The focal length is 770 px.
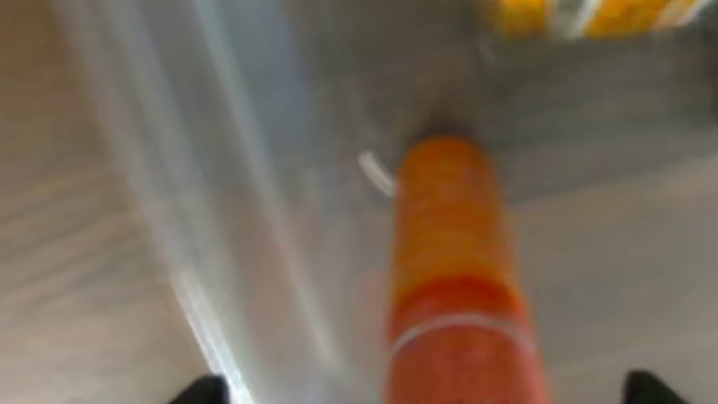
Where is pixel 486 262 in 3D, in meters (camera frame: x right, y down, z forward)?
(0.024, 0.011, 0.142)

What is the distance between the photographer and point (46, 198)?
0.731 feet

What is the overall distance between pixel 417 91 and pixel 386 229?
0.04 m

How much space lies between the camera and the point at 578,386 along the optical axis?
241mm

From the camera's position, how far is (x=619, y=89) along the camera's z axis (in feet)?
0.67

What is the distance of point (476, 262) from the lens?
141mm

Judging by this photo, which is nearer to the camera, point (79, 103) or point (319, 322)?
point (79, 103)

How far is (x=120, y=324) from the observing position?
0.24 metres

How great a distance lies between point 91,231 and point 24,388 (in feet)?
0.19

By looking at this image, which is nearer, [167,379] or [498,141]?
[498,141]

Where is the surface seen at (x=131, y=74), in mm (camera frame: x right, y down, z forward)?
(-59, -34, 208)

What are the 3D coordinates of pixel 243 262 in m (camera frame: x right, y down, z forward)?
(-0.032, 0.017, 0.228)

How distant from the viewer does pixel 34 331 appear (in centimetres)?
24.0

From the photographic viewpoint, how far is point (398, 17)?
198 millimetres

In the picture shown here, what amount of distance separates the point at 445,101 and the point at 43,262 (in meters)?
0.12

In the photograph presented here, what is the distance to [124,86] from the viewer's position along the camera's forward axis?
0.688 ft

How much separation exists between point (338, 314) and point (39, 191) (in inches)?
3.57

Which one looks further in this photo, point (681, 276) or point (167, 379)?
point (167, 379)

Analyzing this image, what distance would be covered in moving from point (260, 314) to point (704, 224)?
5.24 inches

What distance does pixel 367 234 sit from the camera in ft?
0.73

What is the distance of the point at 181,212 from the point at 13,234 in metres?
0.05
